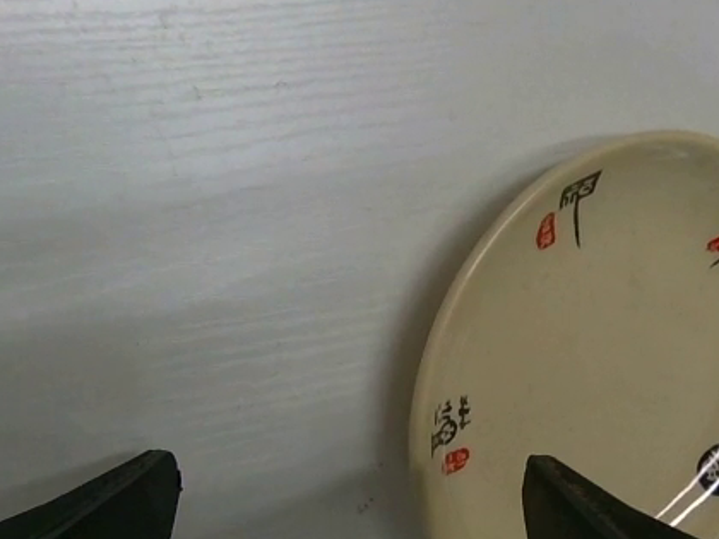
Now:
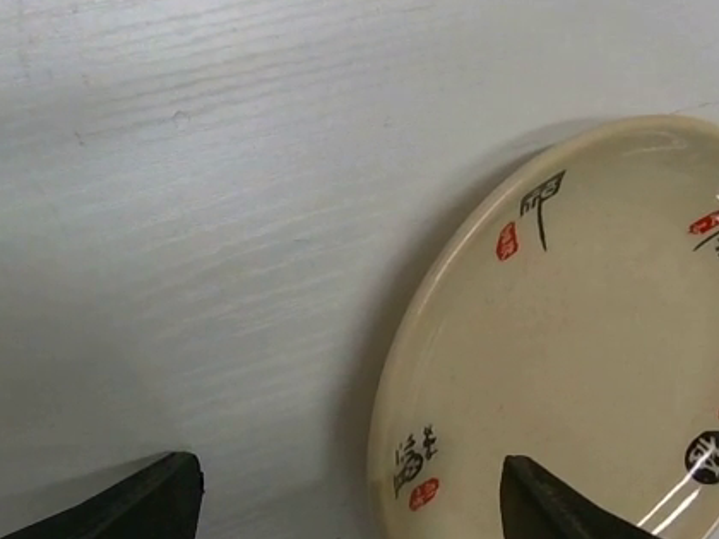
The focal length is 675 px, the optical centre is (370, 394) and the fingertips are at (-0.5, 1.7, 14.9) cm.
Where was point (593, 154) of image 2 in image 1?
[626, 159]
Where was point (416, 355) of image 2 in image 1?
[460, 323]
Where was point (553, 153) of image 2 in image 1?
[592, 151]
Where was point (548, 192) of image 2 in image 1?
[585, 190]
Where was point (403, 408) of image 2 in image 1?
[444, 373]
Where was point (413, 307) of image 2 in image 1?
[458, 280]
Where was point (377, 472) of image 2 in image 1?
[417, 429]
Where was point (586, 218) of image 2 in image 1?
[616, 221]
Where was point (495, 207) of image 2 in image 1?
[538, 193]
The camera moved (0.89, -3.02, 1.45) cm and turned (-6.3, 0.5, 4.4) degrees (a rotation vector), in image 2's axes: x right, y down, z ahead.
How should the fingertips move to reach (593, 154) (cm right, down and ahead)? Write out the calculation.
Same point in image 1: (626, 159)
Lens distortion: small
Corrected for the turn = (626, 159) rotated by (6.3, -0.5, -4.4) degrees = (609, 53)
Disparity in y = 53 − 154 = -101 px
Pixels from centre = 53 − 394 = -341 px
Depth = (focal length × move down − pixels from centre × move ahead) ÷ disparity = (675 × (-3.02) − (-341) × 1.45) ÷ (-101) = (-2038.5 − (-494.45)) ÷ (-101) = -1544.05 ÷ (-101) = 15.3 cm
Right of the camera = (x − centre x) × depth ÷ focal length = (593 − 370) × 15.3 ÷ 675 = 5.1 cm
Down from the camera = (y − centre y) × depth ÷ focal length = (154 − 394) × 15.3 ÷ 675 = -5.4 cm
Offset = (right, down, depth) − fingertips = (5.1, -5.4, 15.3) − (-0.5, 1.7, 14.9) = (5.6, -7.1, 0.4) cm
Between the fingers? no
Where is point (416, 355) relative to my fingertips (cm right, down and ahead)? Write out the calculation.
Same point in image 1: (460, 323)
Lens distortion: small
Corrected for the turn = (460, 323) rotated by (6.3, -0.5, -4.4) degrees = (447, 240)
Disparity in y = 240 − 355 = -115 px
Pixels from centre = 240 − 394 = -154 px
Depth = (focal length × move down − pixels from centre × move ahead) ÷ disparity = (675 × (-3.02) − (-154) × 1.45) ÷ (-115) = (-2038.5 − (-223.3)) ÷ (-115) = -1815.2 ÷ (-115) = 15.8 cm
Right of the camera = (x − centre x) × depth ÷ focal length = (416 − 370) × 15.8 ÷ 675 = 1.1 cm
Down from the camera = (y − centre y) × depth ÷ focal length = (355 − 394) × 15.8 ÷ 675 = -0.9 cm
Offset = (right, down, depth) − fingertips = (1.1, -0.9, 15.8) − (-0.5, 1.7, 14.9) = (1.6, -2.6, 0.9) cm
Between the fingers? no
